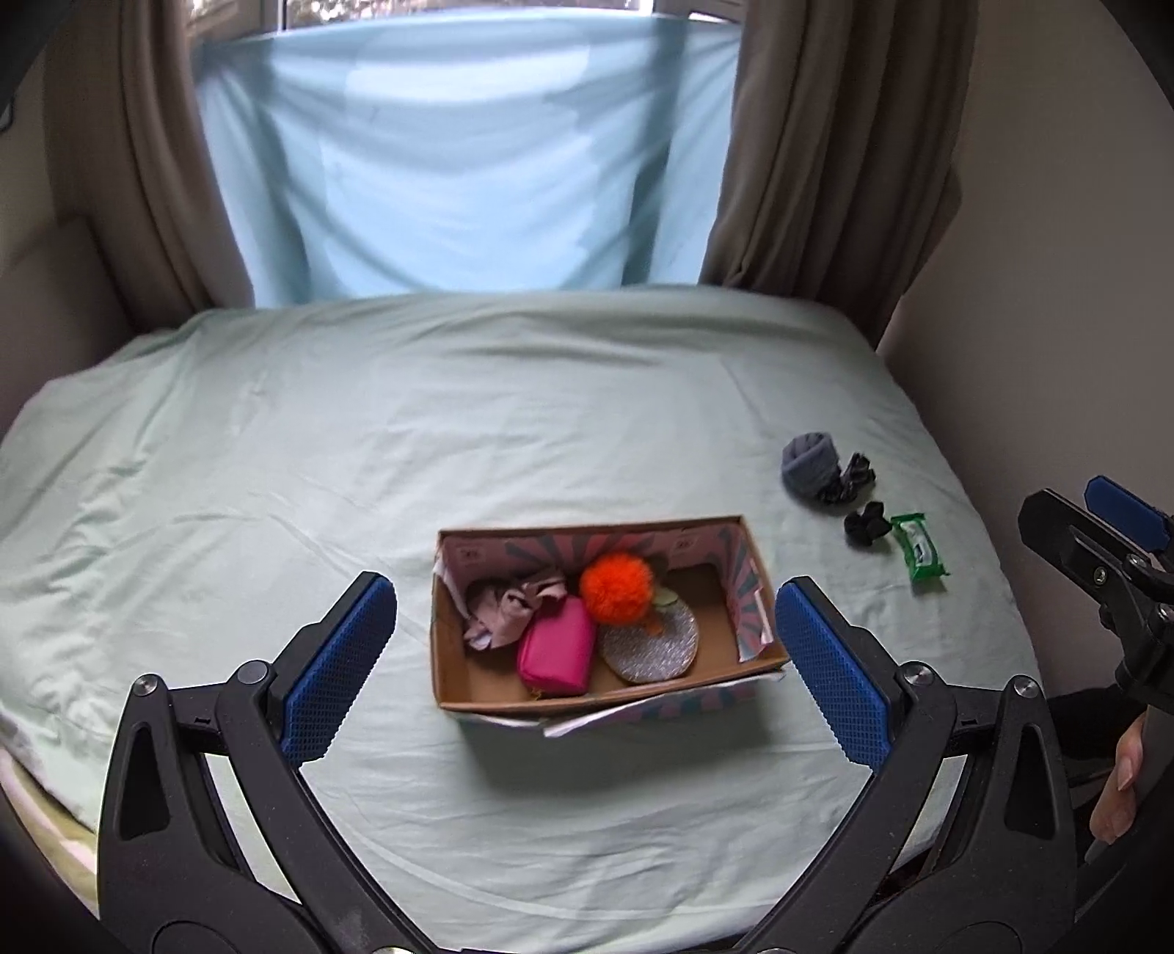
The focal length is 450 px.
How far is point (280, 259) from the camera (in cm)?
83.8
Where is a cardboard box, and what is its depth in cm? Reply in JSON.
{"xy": [715, 564], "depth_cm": 49.0}
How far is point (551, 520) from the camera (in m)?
0.52
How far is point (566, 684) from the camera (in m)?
0.37
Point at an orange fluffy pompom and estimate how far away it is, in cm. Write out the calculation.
Pixel: (617, 584)
Edge pixels: (579, 588), (653, 588)
Apparent size = 653 − 579 = 74 px
Real size ≈ 7.0 cm
Distance = focal length × real size / apparent size = 450 × 7.0 / 74 = 42.6 cm
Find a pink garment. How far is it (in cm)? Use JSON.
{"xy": [499, 607], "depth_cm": 41.2}
